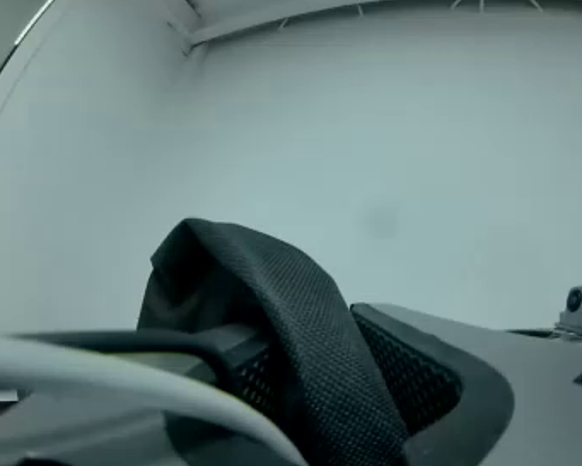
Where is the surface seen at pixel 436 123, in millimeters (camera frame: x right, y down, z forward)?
(654, -481, 975)

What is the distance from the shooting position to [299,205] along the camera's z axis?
1.16m

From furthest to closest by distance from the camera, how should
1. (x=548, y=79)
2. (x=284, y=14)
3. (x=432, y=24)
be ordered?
(x=284, y=14), (x=432, y=24), (x=548, y=79)

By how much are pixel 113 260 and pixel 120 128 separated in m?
0.82

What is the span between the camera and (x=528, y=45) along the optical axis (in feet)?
2.66

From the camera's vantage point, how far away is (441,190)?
3.017ft

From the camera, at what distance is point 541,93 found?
772mm

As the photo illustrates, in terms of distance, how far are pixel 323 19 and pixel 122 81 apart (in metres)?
1.43

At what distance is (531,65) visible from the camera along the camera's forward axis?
0.80m

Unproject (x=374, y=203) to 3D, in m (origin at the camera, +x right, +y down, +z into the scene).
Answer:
(0.344, -0.114, 1.022)

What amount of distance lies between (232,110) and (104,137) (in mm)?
812

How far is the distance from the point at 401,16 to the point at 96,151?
2078mm

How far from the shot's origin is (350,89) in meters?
1.19

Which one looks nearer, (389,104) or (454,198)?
(454,198)

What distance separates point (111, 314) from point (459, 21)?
276.3 cm

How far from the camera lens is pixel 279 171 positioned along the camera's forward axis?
1240 millimetres

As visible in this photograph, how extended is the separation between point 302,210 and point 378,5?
5.041ft

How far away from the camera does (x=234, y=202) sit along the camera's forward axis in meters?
1.30

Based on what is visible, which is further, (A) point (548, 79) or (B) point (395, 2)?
(B) point (395, 2)

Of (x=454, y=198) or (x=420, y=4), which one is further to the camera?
(x=420, y=4)

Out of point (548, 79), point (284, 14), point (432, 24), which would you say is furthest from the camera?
point (284, 14)

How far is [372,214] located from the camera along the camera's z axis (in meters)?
1.02

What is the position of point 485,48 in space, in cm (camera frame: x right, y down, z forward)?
(104.3, -96.7, 92.0)
